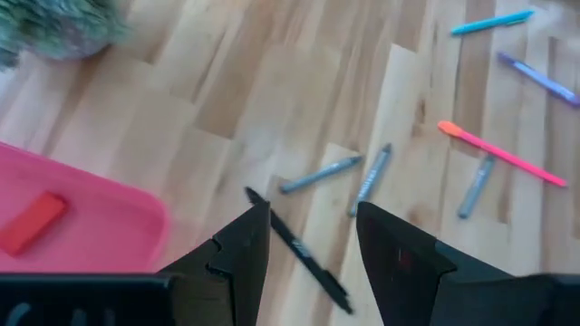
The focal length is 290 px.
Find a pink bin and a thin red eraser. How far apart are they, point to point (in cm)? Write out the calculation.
Pink bin: pixel (107, 236), depth ~ 23.6 cm
Thin red eraser: pixel (23, 230), depth ~ 21.8 cm
Gap in the image plane ~ 5.3 cm
Depth gap = 23.6 - 21.8 = 1.8 cm
Straight-line distance = sqrt(gap in the image plane**2 + depth gap**2) = sqrt(5.3**2 + 1.8**2) = 5.6 cm
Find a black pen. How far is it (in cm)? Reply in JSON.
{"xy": [331, 285], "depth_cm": 26.1}
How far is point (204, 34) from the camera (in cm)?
29.5
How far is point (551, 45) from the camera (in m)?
0.402
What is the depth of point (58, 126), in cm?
24.8
